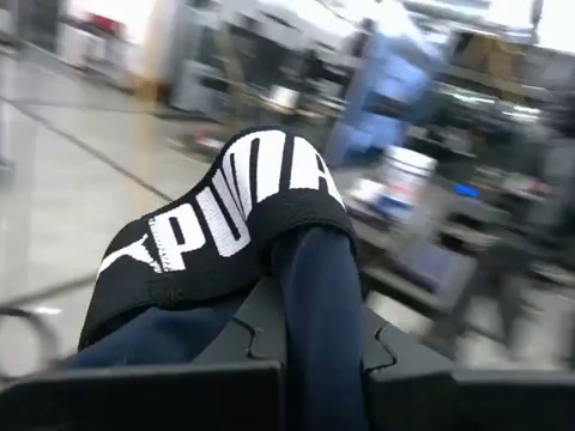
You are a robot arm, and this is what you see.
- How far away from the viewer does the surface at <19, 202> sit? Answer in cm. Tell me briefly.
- The distance between the lens and the surface at <19, 202> is 263.4 centimeters.
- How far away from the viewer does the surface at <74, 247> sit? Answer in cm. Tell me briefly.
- The distance between the lens and the surface at <74, 247> is 238.7 centimeters.
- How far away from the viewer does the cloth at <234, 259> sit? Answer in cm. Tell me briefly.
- The distance between the lens and the cloth at <234, 259> is 12.1 centimeters.
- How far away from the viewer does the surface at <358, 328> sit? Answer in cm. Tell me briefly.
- The distance between the lens and the surface at <358, 328> is 7.3 centimeters.
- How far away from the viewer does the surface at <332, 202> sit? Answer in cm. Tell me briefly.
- The distance between the lens and the surface at <332, 202> is 10.5 centimeters.
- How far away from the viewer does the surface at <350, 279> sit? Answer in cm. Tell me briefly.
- The distance between the lens and the surface at <350, 279> is 8.9 centimeters.
